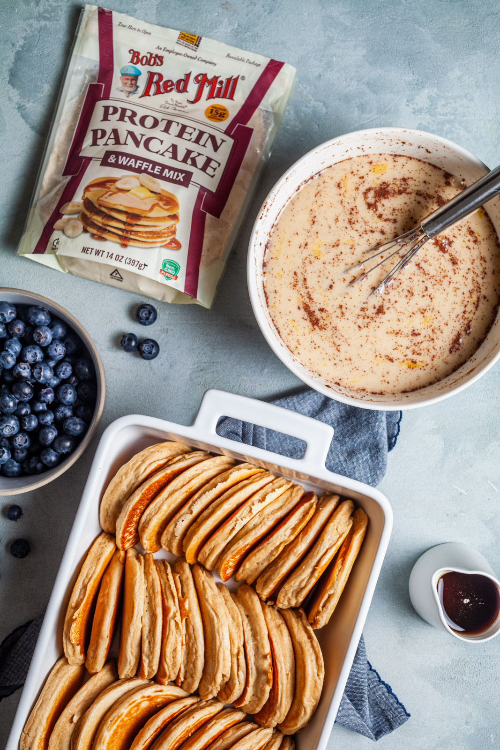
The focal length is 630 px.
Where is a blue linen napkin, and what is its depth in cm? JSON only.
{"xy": [369, 469], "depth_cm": 56.1}
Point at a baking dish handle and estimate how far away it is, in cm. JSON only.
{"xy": [266, 420], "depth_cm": 49.0}
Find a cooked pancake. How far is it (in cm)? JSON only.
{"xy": [86, 599], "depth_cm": 48.5}
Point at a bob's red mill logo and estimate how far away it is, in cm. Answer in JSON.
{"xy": [183, 82], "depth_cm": 56.1}
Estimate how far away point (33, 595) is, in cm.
57.0
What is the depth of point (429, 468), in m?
0.58
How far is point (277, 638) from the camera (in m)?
0.49
